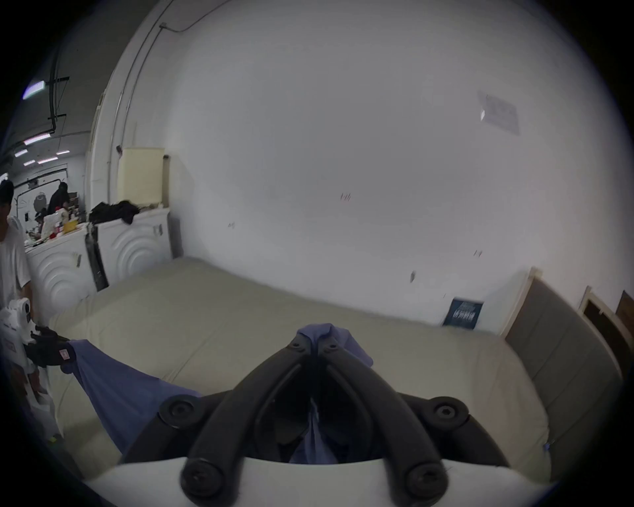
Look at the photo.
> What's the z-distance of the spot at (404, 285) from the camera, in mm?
roughly 754 millimeters
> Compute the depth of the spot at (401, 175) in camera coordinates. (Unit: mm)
roughly 648 millimeters
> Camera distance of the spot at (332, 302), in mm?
roughly 876 millimeters
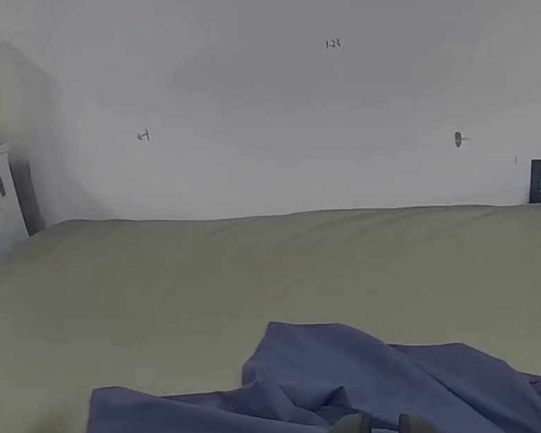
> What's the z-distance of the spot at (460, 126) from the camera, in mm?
roughly 994 millimeters
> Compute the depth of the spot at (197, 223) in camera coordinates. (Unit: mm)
roughly 1183 millimeters
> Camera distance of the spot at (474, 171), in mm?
roughly 1020 millimeters
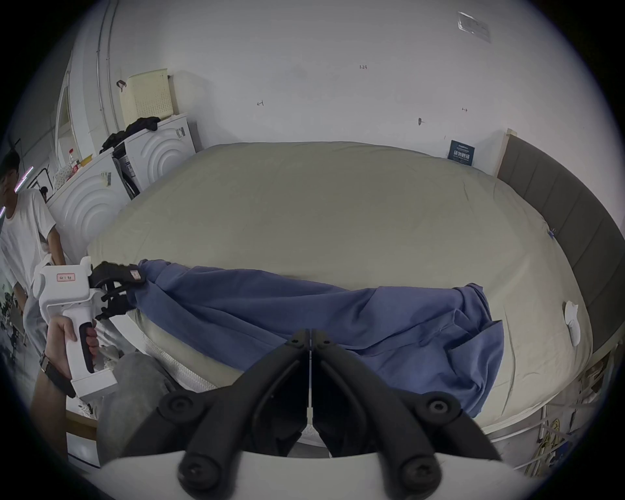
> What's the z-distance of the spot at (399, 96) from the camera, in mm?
roughly 710 millimeters
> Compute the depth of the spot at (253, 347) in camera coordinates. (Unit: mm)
roughly 201 millimeters
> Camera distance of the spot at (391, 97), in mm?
roughly 728 millimeters
